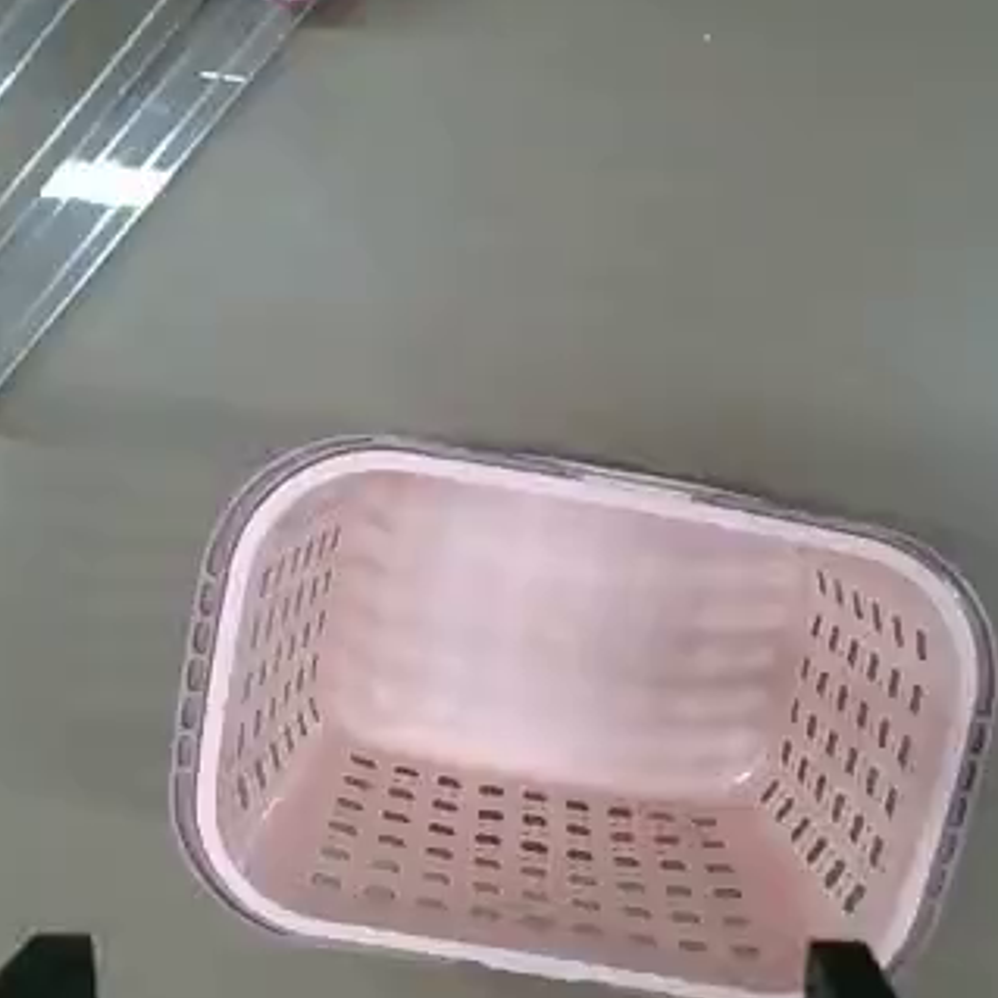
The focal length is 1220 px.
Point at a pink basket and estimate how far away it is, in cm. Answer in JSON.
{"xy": [539, 717], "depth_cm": 62.7}
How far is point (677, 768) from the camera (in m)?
0.633
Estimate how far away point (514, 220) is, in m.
0.588
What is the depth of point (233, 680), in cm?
45.1
